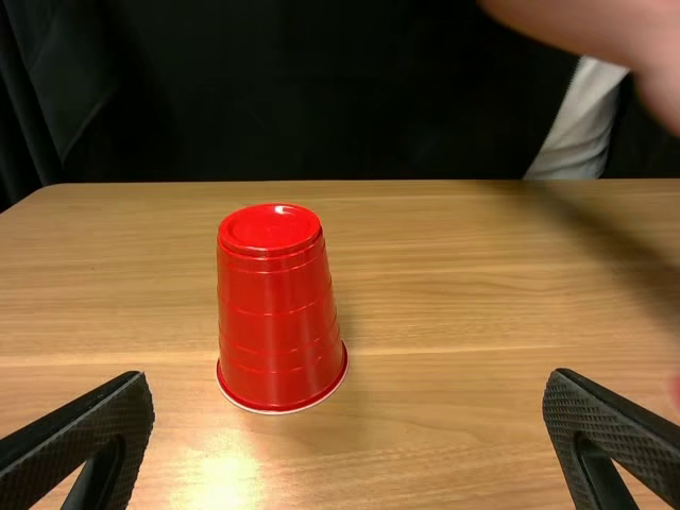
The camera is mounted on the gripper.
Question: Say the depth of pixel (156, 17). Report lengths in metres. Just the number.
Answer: 0.573

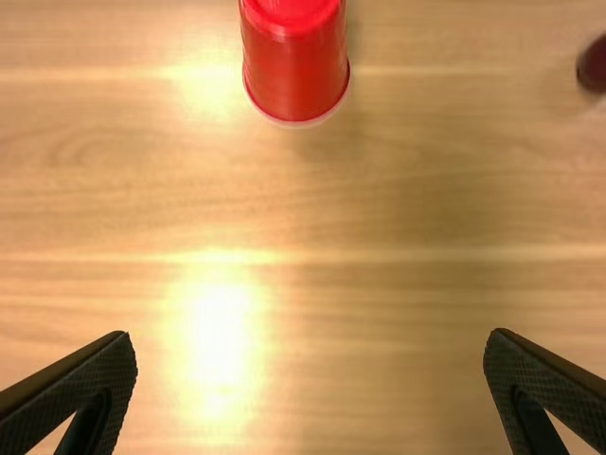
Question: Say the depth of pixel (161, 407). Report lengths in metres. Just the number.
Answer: 0.309

